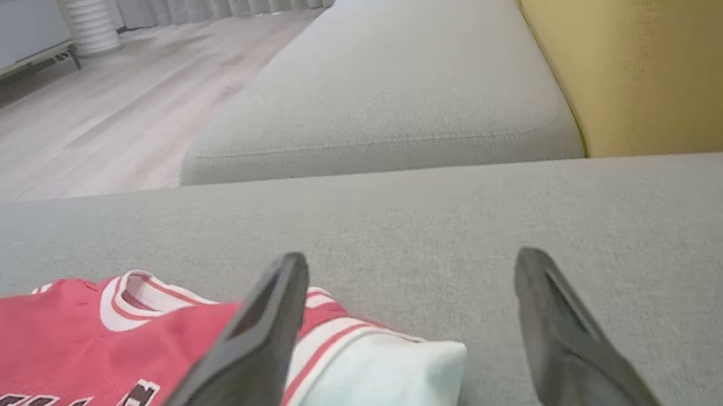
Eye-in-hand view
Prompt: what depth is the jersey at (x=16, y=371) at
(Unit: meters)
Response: 0.271

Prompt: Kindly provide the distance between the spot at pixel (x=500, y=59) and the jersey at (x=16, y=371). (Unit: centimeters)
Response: 76.1

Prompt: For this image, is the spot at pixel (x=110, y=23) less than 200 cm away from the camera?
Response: Nope.

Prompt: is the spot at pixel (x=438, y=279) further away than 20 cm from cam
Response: Yep.

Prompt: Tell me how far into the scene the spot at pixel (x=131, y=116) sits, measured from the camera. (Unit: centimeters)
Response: 213.1

